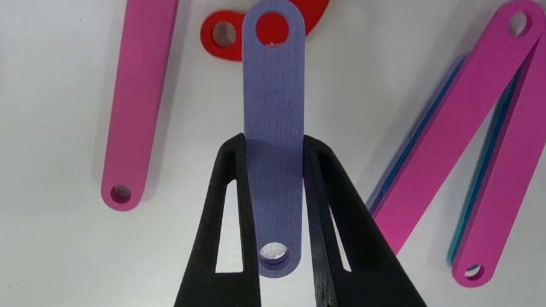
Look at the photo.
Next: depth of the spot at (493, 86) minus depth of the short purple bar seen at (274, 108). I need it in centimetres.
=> 4.6
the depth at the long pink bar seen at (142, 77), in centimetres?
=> 15.1
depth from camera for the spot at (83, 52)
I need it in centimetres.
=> 15.2
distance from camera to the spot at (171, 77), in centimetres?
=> 15.9
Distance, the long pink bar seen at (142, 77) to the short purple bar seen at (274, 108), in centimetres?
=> 6.4
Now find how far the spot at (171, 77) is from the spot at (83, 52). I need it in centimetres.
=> 3.6
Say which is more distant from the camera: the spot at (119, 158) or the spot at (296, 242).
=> spot at (119, 158)
